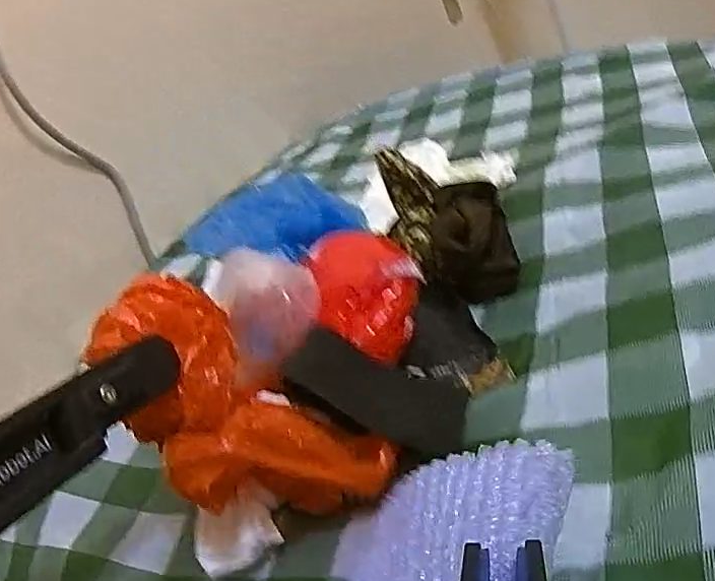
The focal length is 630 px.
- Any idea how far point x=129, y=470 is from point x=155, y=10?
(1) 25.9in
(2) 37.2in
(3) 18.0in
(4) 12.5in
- (3)
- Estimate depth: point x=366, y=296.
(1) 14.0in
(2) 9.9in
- (2)
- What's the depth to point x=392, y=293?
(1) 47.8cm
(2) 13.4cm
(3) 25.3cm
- (3)
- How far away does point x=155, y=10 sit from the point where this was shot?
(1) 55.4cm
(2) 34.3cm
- (1)
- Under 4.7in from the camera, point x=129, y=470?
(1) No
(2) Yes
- (1)
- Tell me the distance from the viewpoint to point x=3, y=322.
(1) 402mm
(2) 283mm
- (1)
